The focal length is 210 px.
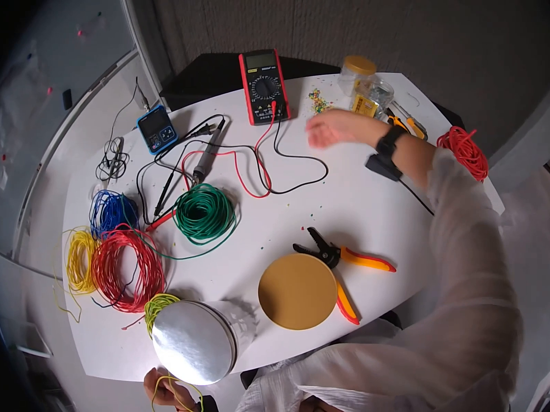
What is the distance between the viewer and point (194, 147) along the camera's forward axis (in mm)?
417

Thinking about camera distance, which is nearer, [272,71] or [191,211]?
[191,211]

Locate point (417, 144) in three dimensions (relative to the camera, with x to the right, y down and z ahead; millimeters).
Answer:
(217, -96, 261)

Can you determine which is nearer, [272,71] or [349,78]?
[272,71]

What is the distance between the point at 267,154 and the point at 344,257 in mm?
241

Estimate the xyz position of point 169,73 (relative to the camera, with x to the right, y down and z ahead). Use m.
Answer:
(-0.820, -0.969, 1.200)

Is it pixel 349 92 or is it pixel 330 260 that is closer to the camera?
pixel 330 260

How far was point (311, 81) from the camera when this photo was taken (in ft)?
1.671

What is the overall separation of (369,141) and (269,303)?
0.303 metres

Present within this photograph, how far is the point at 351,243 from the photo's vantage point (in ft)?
1.070

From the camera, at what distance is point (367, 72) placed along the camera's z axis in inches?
16.32

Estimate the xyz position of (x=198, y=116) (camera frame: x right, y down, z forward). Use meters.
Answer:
(-0.194, -0.219, 0.463)

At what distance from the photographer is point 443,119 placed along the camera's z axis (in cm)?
46.4

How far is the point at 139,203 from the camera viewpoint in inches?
14.43

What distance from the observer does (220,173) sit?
1.291 ft

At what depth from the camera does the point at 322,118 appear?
367mm

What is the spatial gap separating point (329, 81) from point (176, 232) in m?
0.543

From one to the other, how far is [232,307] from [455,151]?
564mm

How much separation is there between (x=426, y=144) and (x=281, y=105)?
29.2cm

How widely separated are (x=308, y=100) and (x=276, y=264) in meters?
0.420

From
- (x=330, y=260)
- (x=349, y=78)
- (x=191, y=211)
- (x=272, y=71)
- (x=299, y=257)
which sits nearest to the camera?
(x=299, y=257)

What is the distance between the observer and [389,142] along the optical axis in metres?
0.282

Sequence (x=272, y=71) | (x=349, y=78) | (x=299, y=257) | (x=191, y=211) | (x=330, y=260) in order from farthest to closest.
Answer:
(x=349, y=78), (x=272, y=71), (x=191, y=211), (x=330, y=260), (x=299, y=257)
